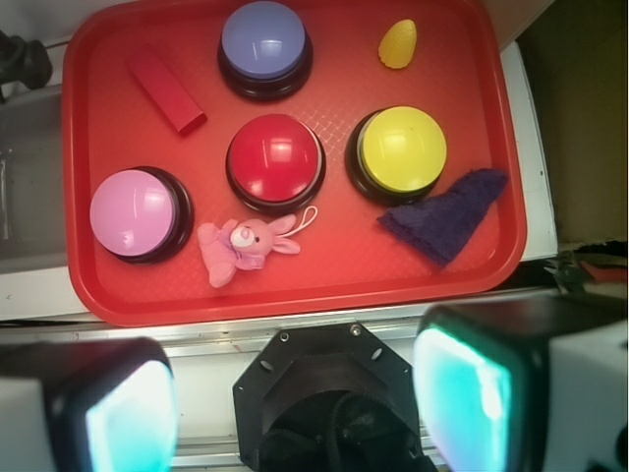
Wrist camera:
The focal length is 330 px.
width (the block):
2.9 cm
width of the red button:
8.0 cm
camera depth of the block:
28.4 cm
